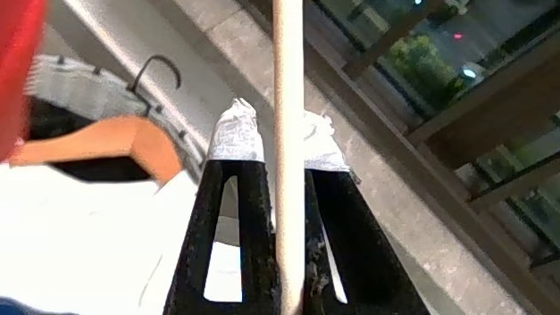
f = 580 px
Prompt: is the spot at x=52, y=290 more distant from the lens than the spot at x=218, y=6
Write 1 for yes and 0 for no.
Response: 0

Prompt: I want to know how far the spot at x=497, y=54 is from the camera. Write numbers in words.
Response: seventy-nine centimetres

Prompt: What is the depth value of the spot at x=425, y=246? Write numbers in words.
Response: eighty-three centimetres

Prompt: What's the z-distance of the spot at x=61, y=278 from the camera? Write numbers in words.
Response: forty-five centimetres

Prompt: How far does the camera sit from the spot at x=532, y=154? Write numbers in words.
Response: eighty-one centimetres

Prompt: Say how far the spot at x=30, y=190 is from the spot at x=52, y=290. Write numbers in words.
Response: ten centimetres

